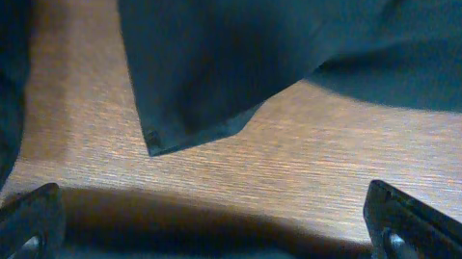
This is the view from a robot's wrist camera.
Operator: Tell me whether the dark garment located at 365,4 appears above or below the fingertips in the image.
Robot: above
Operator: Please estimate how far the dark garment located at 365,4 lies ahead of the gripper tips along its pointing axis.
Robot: 93mm
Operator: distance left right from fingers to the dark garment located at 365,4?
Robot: right: 77mm
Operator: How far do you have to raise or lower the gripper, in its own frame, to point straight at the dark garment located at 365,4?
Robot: up: 40mm
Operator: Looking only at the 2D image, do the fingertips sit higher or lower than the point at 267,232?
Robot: higher
